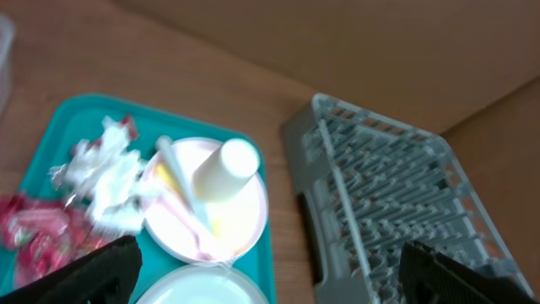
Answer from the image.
How far forward of the tool tip is the pink plate at (239,214), along the tool axis? Roughly is fine.
Answer:
25cm
Is the teal tray at (76,122) right of the gripper or left of it?
Answer:
left
Tell me the sideways offset of the pink plate at (239,214) relative to the end effector. Roughly is fine.
Answer:
left by 5cm
Tell me how far into the scene the teal tray at (76,122) sits, measured from the camera. Roughly is fine.
Answer:
36cm
